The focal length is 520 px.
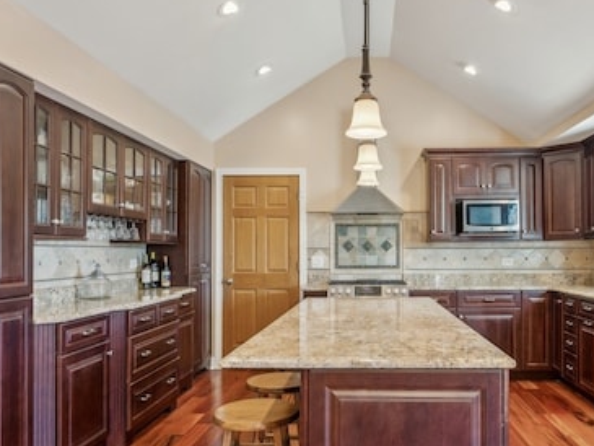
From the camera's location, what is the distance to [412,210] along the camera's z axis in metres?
5.42

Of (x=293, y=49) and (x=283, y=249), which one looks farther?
(x=283, y=249)

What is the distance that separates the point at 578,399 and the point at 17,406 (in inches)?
152

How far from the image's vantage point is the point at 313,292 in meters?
5.20

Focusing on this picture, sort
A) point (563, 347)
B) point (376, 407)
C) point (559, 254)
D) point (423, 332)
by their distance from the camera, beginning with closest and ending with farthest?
point (376, 407) < point (423, 332) < point (563, 347) < point (559, 254)

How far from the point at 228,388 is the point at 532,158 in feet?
11.9

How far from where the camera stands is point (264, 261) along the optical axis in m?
5.60

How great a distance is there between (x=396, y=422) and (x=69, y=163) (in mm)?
2564

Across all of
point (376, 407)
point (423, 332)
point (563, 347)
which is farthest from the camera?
point (563, 347)

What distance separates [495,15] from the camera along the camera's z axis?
3.46 m

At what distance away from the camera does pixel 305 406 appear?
1.64 metres

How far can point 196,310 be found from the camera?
4.96 m

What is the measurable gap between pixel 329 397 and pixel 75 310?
1.95 metres

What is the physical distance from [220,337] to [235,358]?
13.4 feet

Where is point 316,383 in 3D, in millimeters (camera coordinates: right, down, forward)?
(68, 515, 1634)

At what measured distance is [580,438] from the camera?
10.0 feet

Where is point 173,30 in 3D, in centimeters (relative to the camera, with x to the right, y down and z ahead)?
(-76, -122, 349)

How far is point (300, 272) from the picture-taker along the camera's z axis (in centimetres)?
551

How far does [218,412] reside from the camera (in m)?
2.04

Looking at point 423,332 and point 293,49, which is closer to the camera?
point 423,332

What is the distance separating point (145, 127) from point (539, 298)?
3.71 metres

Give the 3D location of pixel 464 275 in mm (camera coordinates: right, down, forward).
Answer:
(1783, 562, 5252)

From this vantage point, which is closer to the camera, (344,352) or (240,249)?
(344,352)
